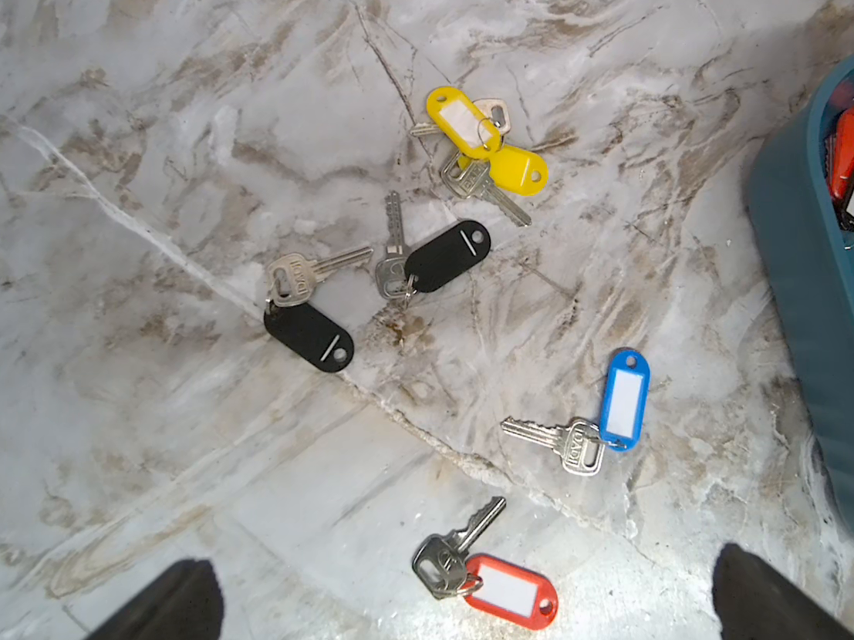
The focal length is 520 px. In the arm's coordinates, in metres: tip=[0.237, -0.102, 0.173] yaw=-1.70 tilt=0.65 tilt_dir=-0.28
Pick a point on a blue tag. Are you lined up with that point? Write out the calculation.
Blue tag: pixel (627, 383)
Going straight down, the gripper lands at: (432, 458)
Gap right in the image ~ 0.099 m
Gap up in the image ~ 0.033 m
Image right, in the arm's axes = (cos(yaw), sin(yaw)) = (cos(-1.70), sin(-1.70)) = (-0.129, -0.992)
Image up, in the arm's axes = (-sin(yaw), cos(yaw)) = (0.992, -0.129)
Move = gap right * image right + gap up * image up = 0.099 * (-0.129, -0.992) + 0.033 * (0.992, -0.129) = (0.020, -0.102) m
Goal = tip + move = (0.237, -0.102) + (0.020, -0.102) = (0.257, -0.204) m
Distance to move = sqrt(0.020**2 + (-0.102)**2) = 0.104 m
Lined up (within 0.02 m)? 0.104 >= 0.02, so no
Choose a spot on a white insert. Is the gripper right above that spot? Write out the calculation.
White insert: pixel (509, 592)
Going straight down, the gripper lands at: (432, 458)
Gap right in the image ~ 0.037 m
Gap up in the image ~ -0.058 m
Image right, in the arm's axes = (cos(yaw), sin(yaw)) = (cos(-1.70), sin(-1.70)) = (-0.129, -0.992)
Image up, in the arm's axes = (-sin(yaw), cos(yaw)) = (0.992, -0.129)
Move = gap right * image right + gap up * image up = 0.037 * (-0.129, -0.992) + (-0.058) * (0.992, -0.129) = (-0.062, -0.029) m
Goal = tip + move = (0.237, -0.102) + (-0.062, -0.029) = (0.175, -0.131) m
Distance to move = sqrt((-0.062)**2 + (-0.029)**2) = 0.068 m
Lined up (within 0.02 m)? 0.068 >= 0.02, so no
